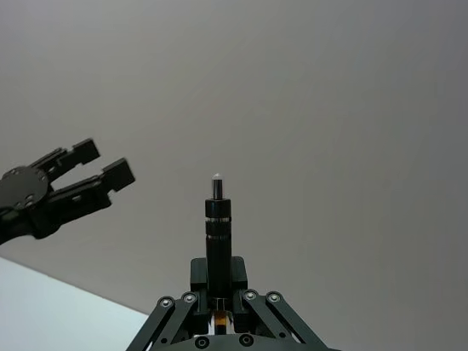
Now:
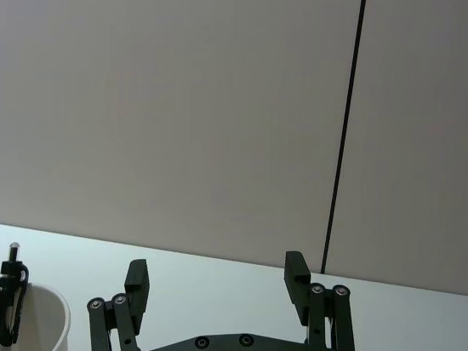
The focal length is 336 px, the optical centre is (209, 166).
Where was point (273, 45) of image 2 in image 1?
[461, 190]
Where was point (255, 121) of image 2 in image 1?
[431, 267]
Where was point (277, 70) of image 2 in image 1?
[466, 216]
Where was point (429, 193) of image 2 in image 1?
out of view
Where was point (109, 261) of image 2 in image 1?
out of view
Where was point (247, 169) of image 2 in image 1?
[417, 316]
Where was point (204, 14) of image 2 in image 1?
[372, 152]
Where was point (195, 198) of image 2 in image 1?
[348, 333]
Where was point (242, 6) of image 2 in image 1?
[421, 146]
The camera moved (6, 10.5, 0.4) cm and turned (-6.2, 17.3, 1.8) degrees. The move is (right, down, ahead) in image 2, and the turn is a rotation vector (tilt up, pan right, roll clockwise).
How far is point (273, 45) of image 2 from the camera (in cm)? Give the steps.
Same point in image 1: (461, 190)
Lens distortion: small
Corrected for the turn = (461, 190) rotated by (6.2, -17.3, -1.8) degrees = (328, 147)
Parallax in y = 147 - 45 = 102 px
Pixels from centre = 147 - 166 = -19 px
Depth = (focal length * move down - pixels from centre * move ahead) / parallax = (336 * 10.5 - (-19) * 0.4) / 102 = (3528 - (-7.6)) / 102 = 3535.6 / 102 = 34.7 cm
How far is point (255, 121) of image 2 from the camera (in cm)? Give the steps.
Same point in image 1: (431, 267)
Lens distortion: small
Corrected for the turn = (431, 267) rotated by (6.2, -17.3, -1.8) degrees = (305, 213)
Parallax in y = 213 - 121 = 92 px
Pixels from centre = 213 - 166 = 47 px
Depth = (focal length * move down - pixels from centre * move ahead) / parallax = (336 * 10.5 - 47 * 0.4) / 92 = (3528 - 18.8) / 92 = 3509.2 / 92 = 38.1 cm
